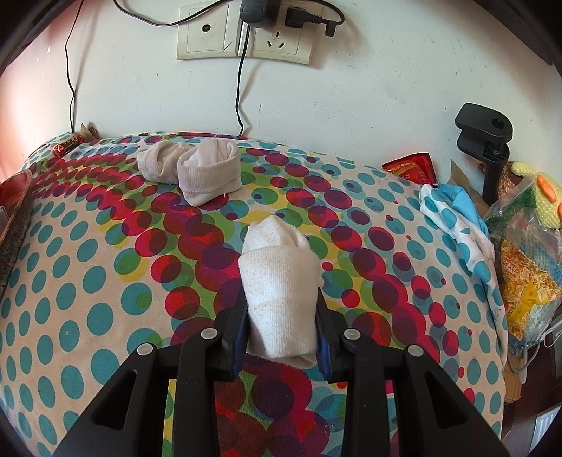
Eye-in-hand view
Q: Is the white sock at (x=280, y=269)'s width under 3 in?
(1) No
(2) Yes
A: (2)
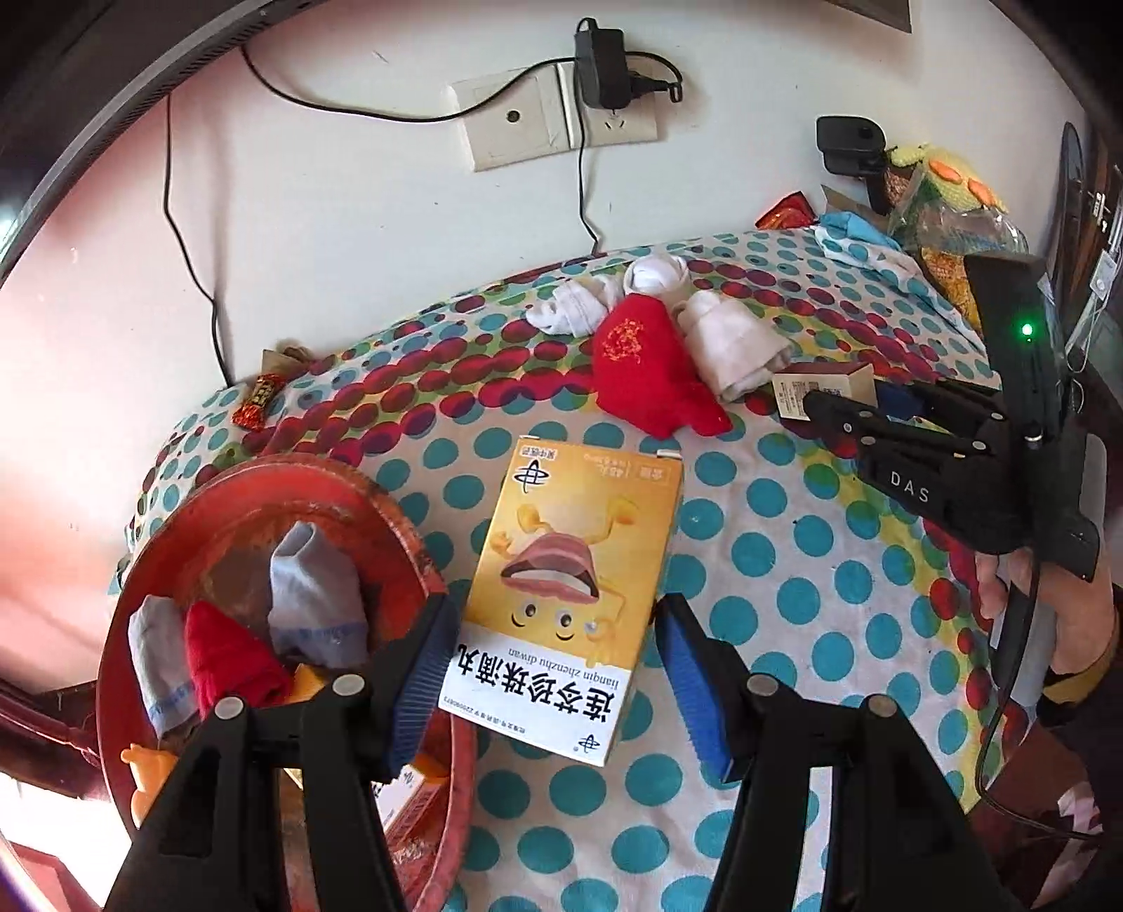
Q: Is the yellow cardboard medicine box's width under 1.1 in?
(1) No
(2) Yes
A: (1)
